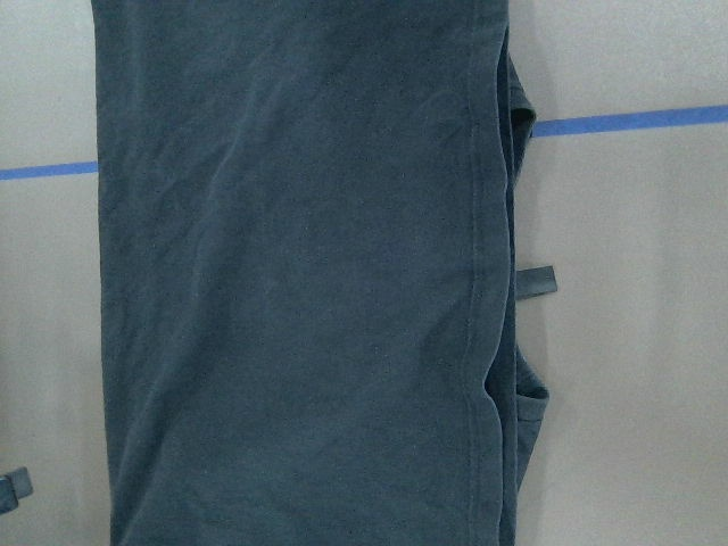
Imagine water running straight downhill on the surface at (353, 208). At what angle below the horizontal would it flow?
2°
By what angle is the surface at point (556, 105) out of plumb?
90°
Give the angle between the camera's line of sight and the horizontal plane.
69°
